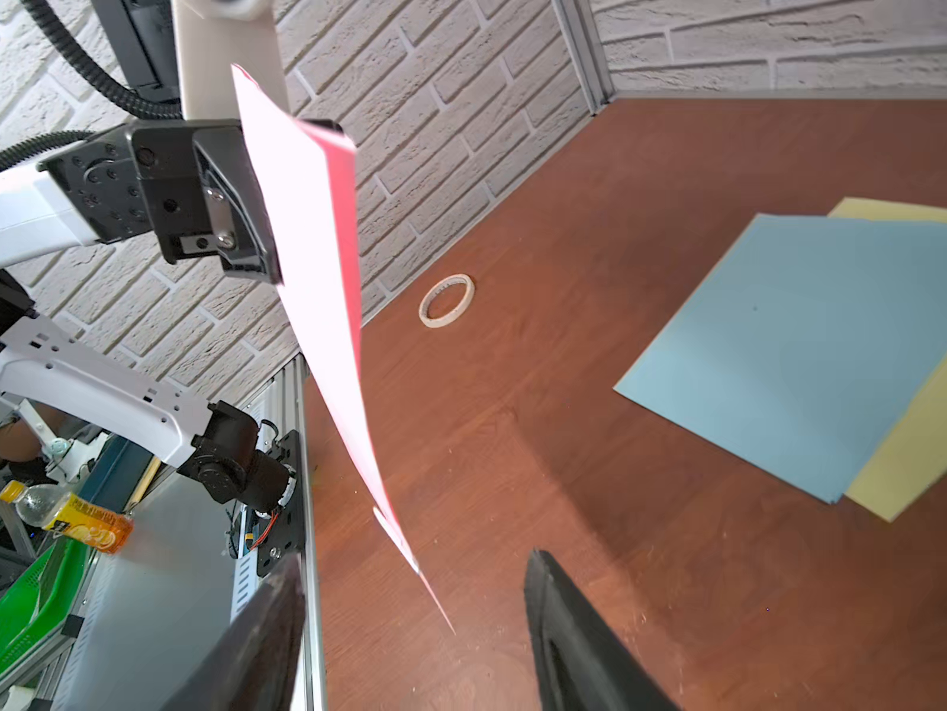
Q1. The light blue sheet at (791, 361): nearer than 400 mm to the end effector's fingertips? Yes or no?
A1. Yes.

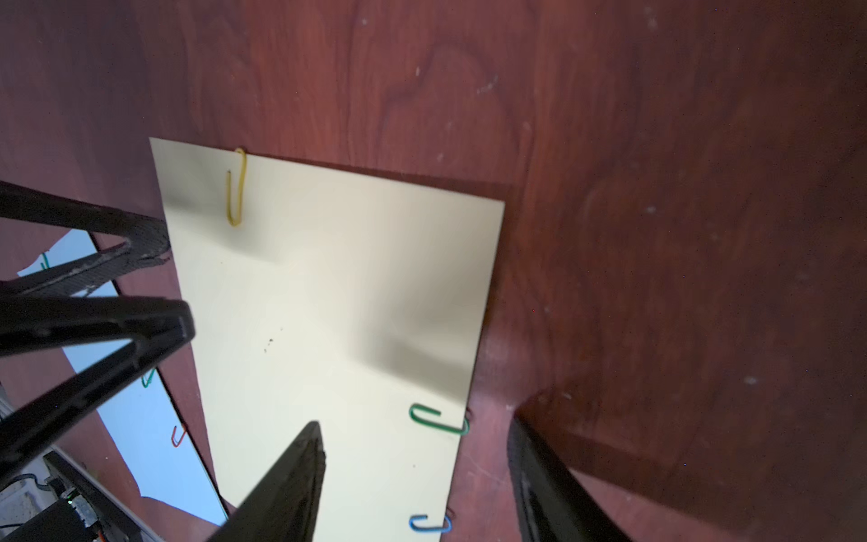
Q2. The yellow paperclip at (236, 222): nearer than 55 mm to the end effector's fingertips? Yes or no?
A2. No.

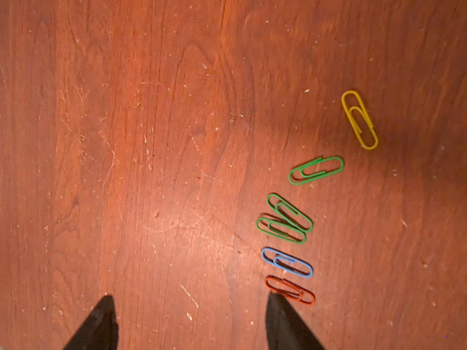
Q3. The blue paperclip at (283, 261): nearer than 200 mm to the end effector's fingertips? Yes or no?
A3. Yes.

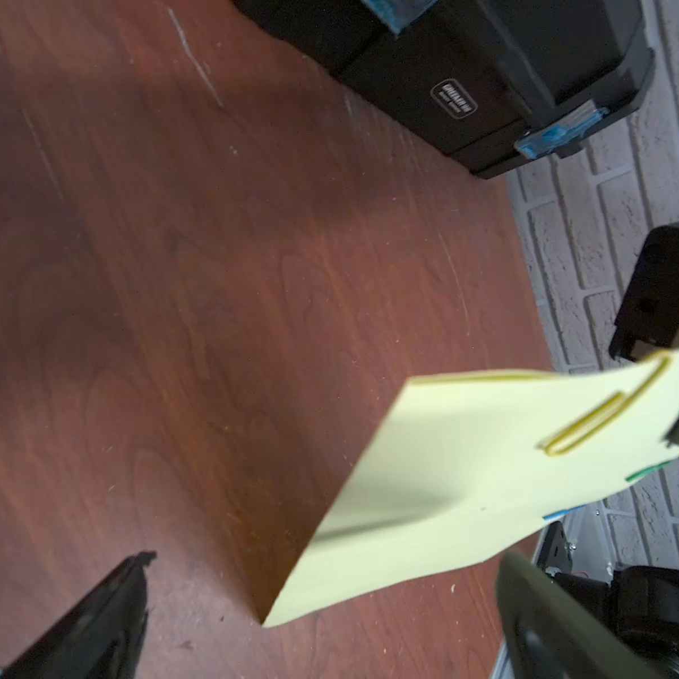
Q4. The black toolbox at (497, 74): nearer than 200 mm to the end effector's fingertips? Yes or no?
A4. No.

